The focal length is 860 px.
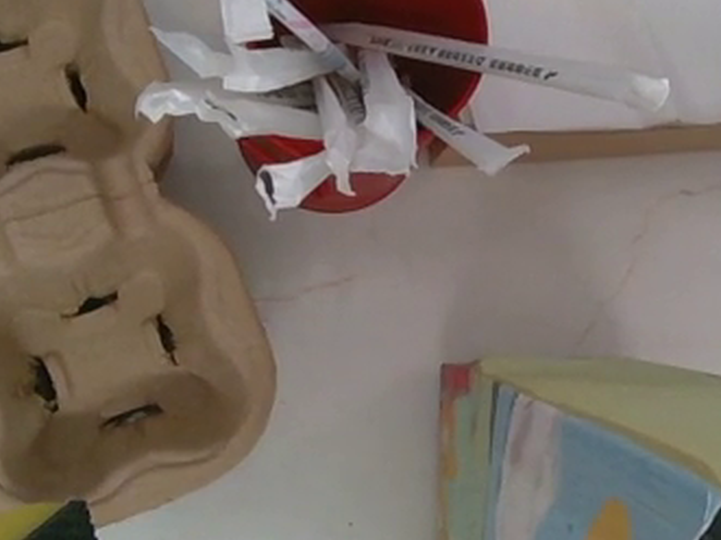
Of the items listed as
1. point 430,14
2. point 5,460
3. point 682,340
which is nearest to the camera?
point 5,460

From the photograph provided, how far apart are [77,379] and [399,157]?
0.602 ft

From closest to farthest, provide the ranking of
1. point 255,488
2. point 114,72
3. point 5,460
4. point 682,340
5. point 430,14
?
point 5,460 → point 114,72 → point 430,14 → point 255,488 → point 682,340

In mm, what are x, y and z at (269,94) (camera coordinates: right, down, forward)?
(-24, -47, 234)

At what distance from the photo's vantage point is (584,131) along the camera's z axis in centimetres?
39.3

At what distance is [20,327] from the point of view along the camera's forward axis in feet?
1.10

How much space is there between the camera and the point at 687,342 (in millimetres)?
439

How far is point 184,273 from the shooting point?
0.33 m

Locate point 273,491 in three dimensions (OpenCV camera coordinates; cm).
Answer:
(-3.8, 9.9, 39.7)

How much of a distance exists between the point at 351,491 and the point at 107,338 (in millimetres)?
132

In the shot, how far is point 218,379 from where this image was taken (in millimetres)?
333

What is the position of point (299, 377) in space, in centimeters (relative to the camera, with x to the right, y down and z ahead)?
(-2.7, 4.9, 40.6)

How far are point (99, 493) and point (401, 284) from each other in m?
0.17

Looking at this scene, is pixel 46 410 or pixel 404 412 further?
pixel 404 412

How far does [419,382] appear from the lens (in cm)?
41.4

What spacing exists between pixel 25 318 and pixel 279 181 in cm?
15.8

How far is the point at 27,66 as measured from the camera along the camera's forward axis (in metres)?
0.35

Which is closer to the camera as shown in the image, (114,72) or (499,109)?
(114,72)

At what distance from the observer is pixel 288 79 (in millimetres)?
233

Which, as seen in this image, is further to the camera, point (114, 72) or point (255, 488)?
point (255, 488)

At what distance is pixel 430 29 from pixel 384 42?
0.074 ft

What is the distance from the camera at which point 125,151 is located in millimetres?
325

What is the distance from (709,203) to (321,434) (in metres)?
0.24
